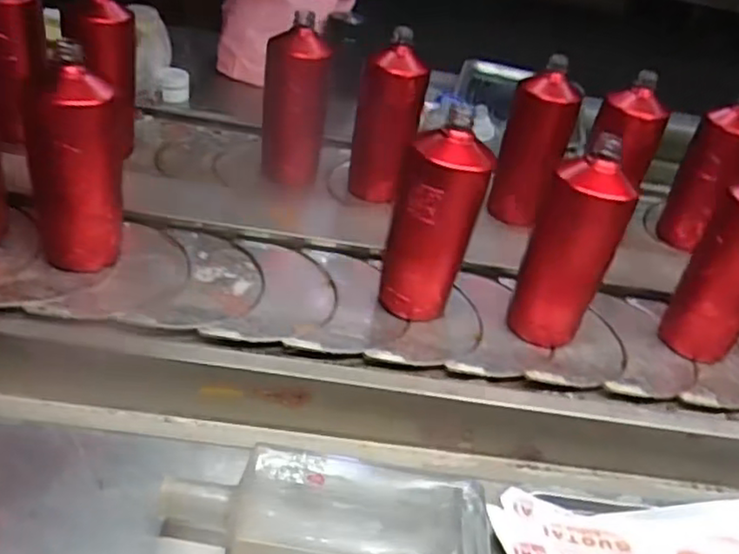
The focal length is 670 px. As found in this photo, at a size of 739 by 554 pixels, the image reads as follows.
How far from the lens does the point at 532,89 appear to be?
0.847 meters

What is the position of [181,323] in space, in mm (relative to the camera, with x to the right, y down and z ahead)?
(-178, 44, 633)

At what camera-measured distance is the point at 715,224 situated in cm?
68.6

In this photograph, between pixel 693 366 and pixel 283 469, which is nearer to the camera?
pixel 283 469

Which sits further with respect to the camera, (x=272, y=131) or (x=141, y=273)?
(x=272, y=131)

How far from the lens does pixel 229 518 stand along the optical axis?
0.447m

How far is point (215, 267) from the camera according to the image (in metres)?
0.733

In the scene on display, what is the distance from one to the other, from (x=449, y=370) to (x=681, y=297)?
283 mm

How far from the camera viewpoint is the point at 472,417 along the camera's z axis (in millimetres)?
612

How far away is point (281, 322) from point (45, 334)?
0.210 m

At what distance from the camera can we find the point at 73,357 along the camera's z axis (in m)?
0.571

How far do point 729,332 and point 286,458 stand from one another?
49.1cm

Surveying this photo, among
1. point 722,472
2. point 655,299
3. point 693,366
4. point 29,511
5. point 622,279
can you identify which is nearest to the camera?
point 29,511

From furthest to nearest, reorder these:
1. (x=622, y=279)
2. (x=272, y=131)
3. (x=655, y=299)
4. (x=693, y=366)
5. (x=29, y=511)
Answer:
1. (x=622, y=279)
2. (x=272, y=131)
3. (x=655, y=299)
4. (x=693, y=366)
5. (x=29, y=511)

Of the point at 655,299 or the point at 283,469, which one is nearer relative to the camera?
the point at 283,469

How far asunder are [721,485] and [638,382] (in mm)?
125

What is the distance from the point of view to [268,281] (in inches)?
28.39

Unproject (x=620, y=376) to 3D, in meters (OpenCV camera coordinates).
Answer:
(0.255, 0.101, 0.681)

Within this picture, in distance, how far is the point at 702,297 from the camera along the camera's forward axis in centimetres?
70.5

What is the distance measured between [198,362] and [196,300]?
10.8 cm

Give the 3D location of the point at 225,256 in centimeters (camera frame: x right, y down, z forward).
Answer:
(-16.1, -2.3, 75.0)

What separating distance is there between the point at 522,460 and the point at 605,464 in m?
0.081

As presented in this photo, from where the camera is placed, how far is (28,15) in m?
0.863
